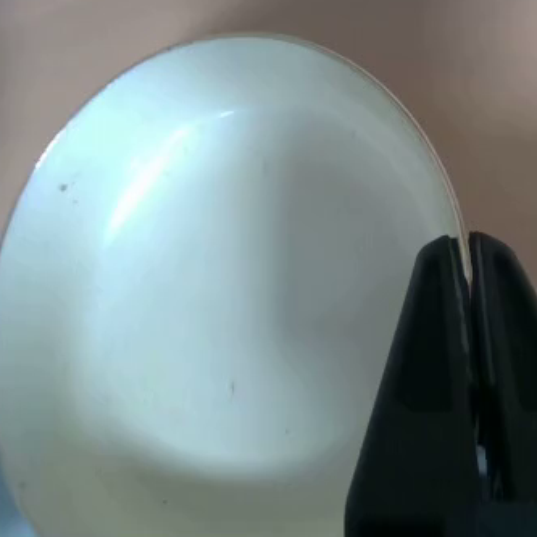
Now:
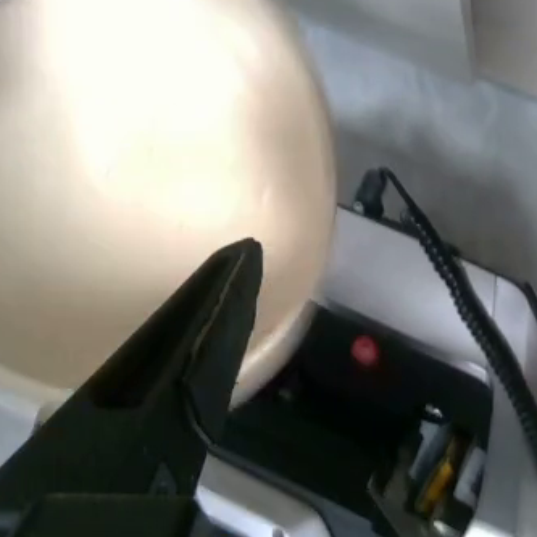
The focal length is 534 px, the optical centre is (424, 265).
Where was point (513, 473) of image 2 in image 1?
out of view
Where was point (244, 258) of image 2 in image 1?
on the gripper
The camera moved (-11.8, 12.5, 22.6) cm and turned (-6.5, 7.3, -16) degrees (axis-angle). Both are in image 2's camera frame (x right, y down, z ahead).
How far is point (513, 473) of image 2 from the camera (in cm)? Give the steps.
In image 1: out of view, so can't triangulate
Estimated depth ≈ 50.2 cm
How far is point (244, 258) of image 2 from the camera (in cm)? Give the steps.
In image 1: it moves with the camera, so can't triangulate
Estimated depth ≈ 11.3 cm
